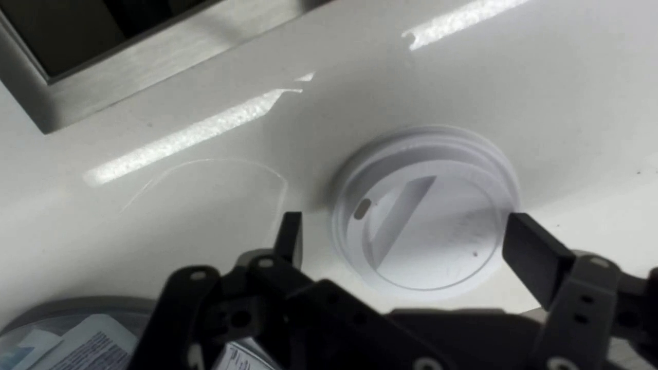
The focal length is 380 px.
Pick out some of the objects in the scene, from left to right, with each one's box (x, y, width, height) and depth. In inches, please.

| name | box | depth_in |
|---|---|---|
| clear plastic container | [0, 297, 277, 73] | 7.9 |
| white plastic cup lid | [331, 126, 188, 174] | 6.7 |

